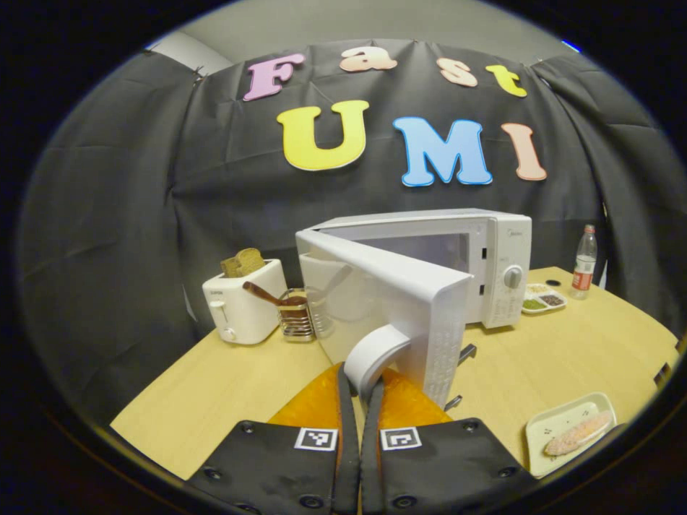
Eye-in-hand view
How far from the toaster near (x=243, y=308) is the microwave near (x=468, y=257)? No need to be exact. 0.47 meters
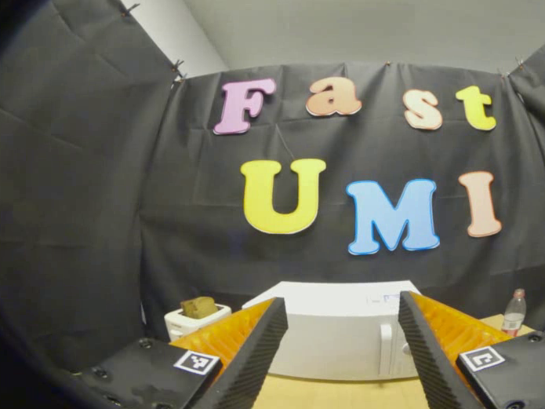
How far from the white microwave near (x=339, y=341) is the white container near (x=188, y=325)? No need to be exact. 0.40 meters
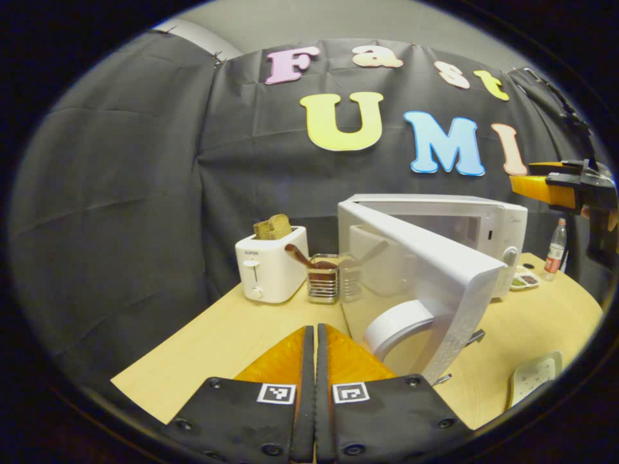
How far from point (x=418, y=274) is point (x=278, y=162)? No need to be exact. 0.75 meters
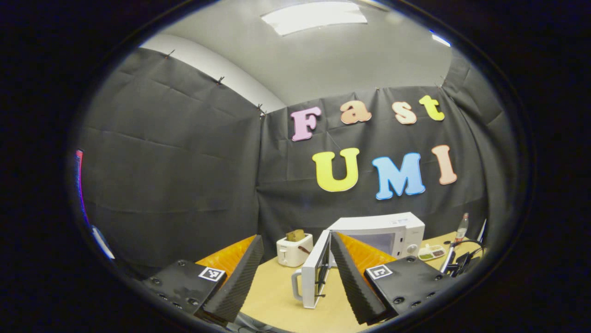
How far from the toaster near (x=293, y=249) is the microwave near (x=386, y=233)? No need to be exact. 0.43 meters
